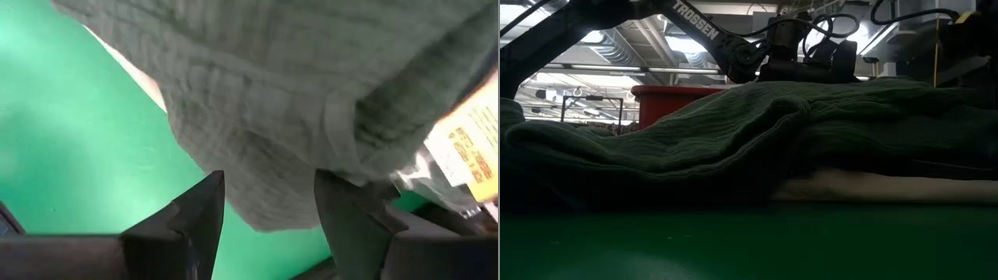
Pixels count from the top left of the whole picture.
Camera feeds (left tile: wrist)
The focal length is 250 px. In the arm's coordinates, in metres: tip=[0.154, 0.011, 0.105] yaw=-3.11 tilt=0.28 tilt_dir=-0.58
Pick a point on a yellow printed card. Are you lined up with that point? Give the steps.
Yellow printed card: at (471, 148)
Spot straight below the gripper: (291, 137)
Offset right in the image ≈ 0.110 m
Offset up in the image ≈ 0.007 m (as if seen from straight overhead; perspective puts the point's pixel below the landing spot)
Image right, in the arm's axes = (cos(yaw), sin(yaw)) = (cos(-3.11), sin(-3.11)) = (-1.000, -0.032)
Image up, in the arm's axes = (-sin(yaw), cos(yaw)) = (0.032, -1.000)
Move = offset right × image right + offset up × image up = 0.110 × (-1.000, -0.032) + 0.007 × (0.032, -1.000) = (-0.110, -0.011) m
Goal = tip + move = (0.154, 0.011) + (-0.110, -0.011) = (0.044, 0.000) m
Distance to move = √((-0.110)² + (-0.011)²) = 0.111 m
Lined up (within 0.02 m)? 0.111 ≥ 0.02, so no
